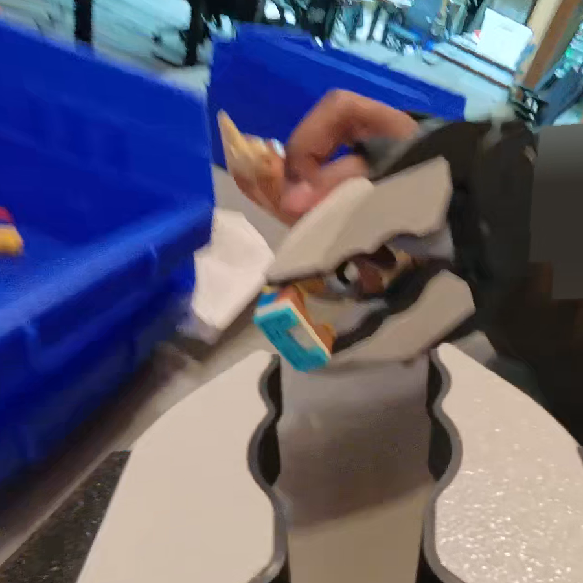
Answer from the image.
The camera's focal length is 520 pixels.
The surface at (41, 324) from the surface at (407, 458), distance?
Options: 75mm | 131mm | 228mm | 43mm
228mm
Need depth of the surface at (188, 287) from the camera.
Options: 328mm | 1289mm | 817mm | 518mm
328mm
Find the distance between the surface at (161, 182) and the surface at (563, 394).
Options: 203mm | 325mm
325mm
For this image, determine the depth of the surface at (234, 476).
Options: 49mm | 85mm | 29mm | 146mm
85mm
Based on this photo, what's the distance between the surface at (188, 287) and the surface at (568, 494)?
Options: 562mm | 276mm
276mm
What depth would a depth sensor at the camera report for the surface at (41, 324)?
Options: 429mm | 626mm | 202mm | 295mm
202mm
